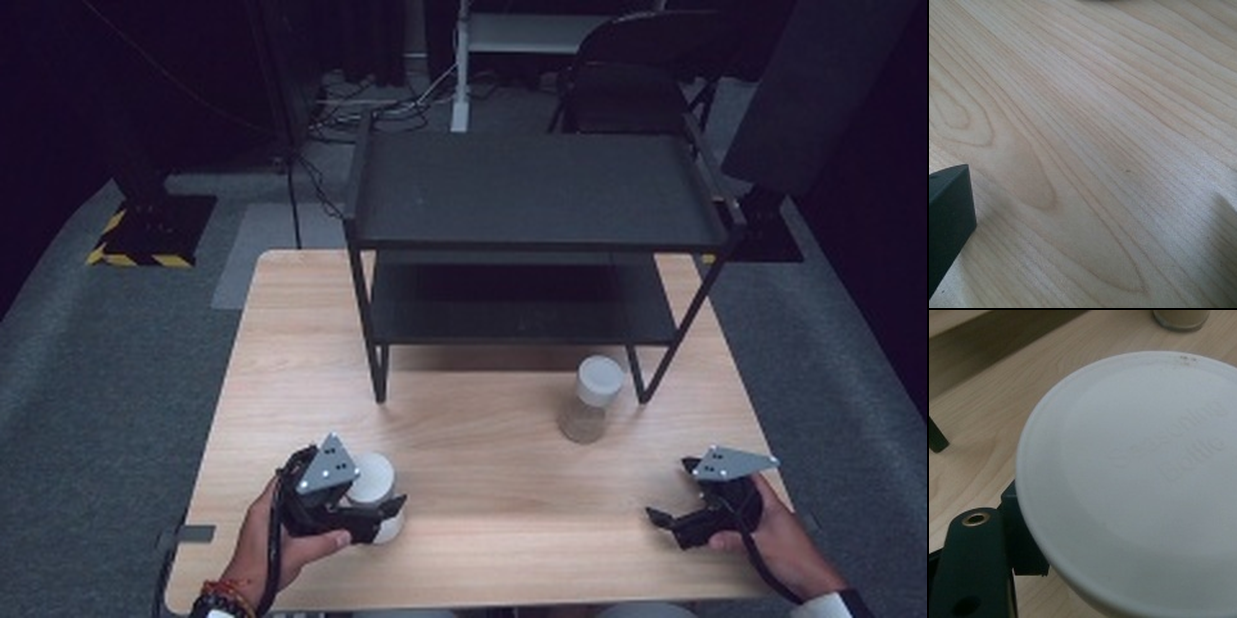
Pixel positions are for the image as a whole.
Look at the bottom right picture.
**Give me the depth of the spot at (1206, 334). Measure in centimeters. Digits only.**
27.9

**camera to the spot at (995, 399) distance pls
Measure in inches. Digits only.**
9.5

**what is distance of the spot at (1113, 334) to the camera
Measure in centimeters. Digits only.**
28.2

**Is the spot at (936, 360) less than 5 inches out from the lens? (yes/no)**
No.

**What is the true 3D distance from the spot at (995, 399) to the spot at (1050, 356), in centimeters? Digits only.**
6.8

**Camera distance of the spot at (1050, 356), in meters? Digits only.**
0.267

